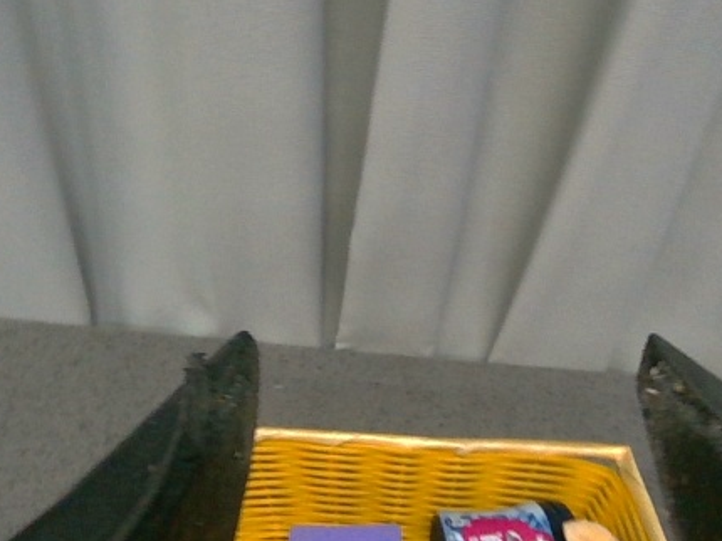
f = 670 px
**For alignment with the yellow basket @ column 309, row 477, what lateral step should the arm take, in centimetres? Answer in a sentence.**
Seen from the wrist camera, the yellow basket @ column 309, row 477 is offset from the fingertips by 5.1 centimetres left.

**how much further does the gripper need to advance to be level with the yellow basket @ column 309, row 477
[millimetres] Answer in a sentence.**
The yellow basket @ column 309, row 477 lies ahead of the gripper tips, along the gripper axis, by 196 millimetres.

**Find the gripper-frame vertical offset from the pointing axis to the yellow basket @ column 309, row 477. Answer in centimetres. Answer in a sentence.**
For the arm to point straight at the yellow basket @ column 309, row 477, its up/down shift in the tool frame is 26.0 centimetres down.

